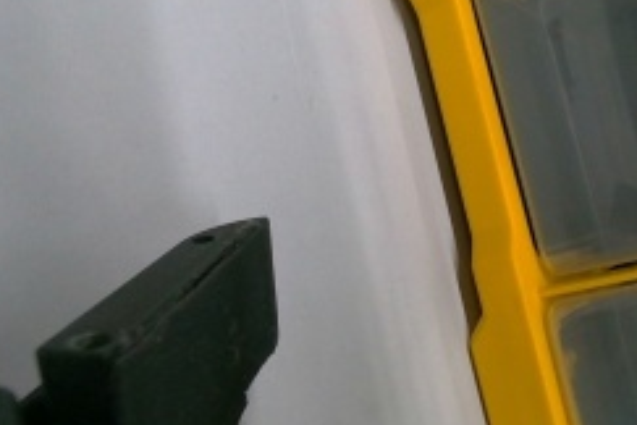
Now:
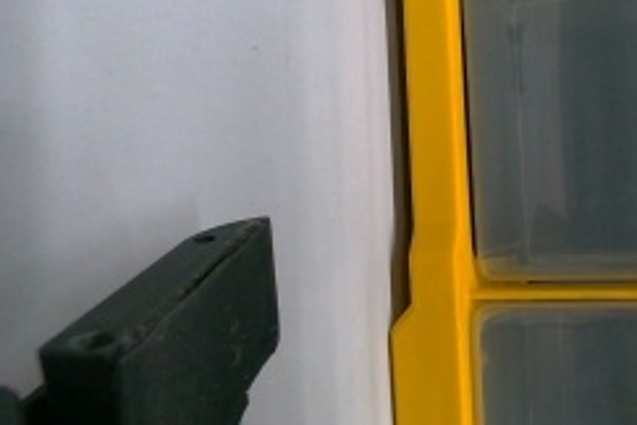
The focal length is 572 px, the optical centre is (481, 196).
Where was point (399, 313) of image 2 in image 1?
[474, 324]
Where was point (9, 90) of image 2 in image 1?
[53, 177]
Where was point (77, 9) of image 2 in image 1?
[102, 96]
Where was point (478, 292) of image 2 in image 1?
[547, 289]
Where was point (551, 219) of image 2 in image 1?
[605, 202]
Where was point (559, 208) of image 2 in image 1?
[611, 189]
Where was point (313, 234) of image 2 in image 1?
[367, 260]
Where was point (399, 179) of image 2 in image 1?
[452, 194]
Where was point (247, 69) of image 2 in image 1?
[272, 118]
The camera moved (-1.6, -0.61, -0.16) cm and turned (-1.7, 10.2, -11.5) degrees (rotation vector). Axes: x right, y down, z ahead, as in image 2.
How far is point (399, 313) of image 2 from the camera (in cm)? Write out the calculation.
Same point in image 1: (474, 324)
Lens distortion: small
Without the rotation = (474, 324) rotated by (1.7, -10.2, 11.5) degrees = (348, 295)
Shift in x = 348 - 399 = -51 px
Pixels from centre = 348 - 481 = -133 px
Depth = (focal length · move right - pixels from centre · move ahead) / shift = (572 · (-1.6) - (-133) · (-0.16)) / (-51) = (-915.2 - 21.28) / (-51) = -936.48 / (-51) = 18.4 cm
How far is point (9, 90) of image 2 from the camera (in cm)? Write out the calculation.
Same point in image 1: (53, 177)
Lens distortion: small
Without the rotation = (53, 177) rotated by (1.7, -10.2, 11.5) degrees = (-117, 44)
Shift in x = -117 - 9 = -126 px
Pixels from centre = -117 - 481 = -598 px
Depth = (focal length · move right - pixels from centre · move ahead) / shift = (572 · (-1.6) - (-598) · (-0.16)) / (-126) = (-915.2 - 95.68) / (-126) = -1010.88 / (-126) = 8.0 cm
